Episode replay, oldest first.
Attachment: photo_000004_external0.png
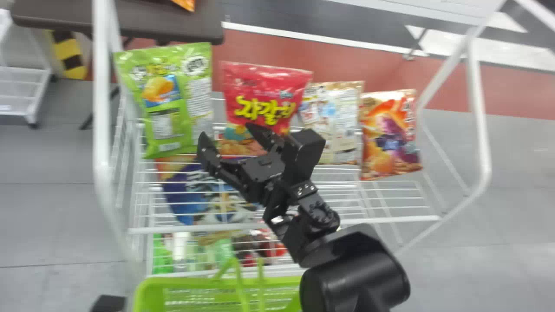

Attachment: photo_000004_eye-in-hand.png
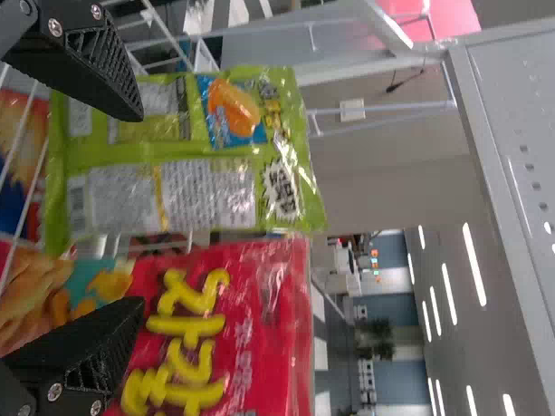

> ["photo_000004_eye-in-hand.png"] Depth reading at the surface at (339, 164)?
~64.9 inches
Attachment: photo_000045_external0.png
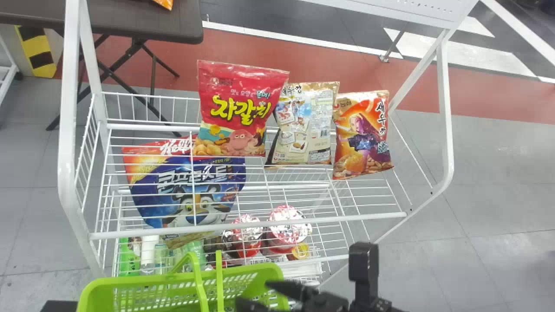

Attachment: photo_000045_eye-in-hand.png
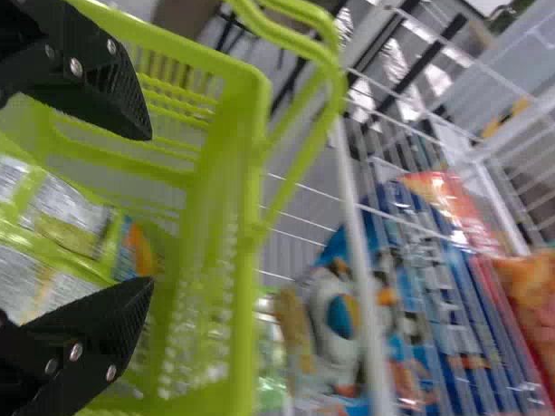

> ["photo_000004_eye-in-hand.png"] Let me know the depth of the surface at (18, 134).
~11.9 inches
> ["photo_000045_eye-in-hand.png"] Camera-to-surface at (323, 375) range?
~17.0 inches
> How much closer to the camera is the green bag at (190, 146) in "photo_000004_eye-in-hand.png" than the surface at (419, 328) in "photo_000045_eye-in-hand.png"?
2.9 inches
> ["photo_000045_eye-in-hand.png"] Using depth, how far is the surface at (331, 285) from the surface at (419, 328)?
~5.0 inches
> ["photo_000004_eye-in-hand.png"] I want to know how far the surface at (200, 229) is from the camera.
~11.2 inches
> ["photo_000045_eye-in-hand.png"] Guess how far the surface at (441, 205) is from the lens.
~16.8 inches
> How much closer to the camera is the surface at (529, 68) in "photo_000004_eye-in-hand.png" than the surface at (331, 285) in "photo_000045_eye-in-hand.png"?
6.9 inches
